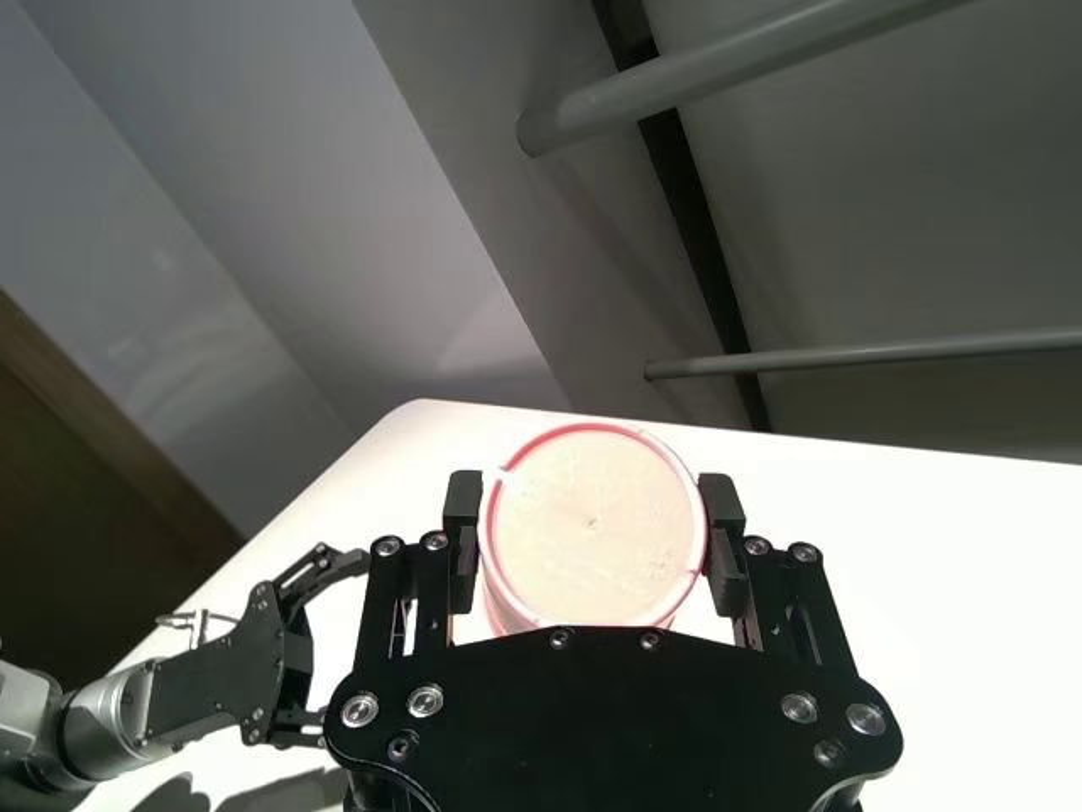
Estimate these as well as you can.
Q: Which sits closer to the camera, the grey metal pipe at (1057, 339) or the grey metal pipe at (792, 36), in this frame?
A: The grey metal pipe at (792, 36).
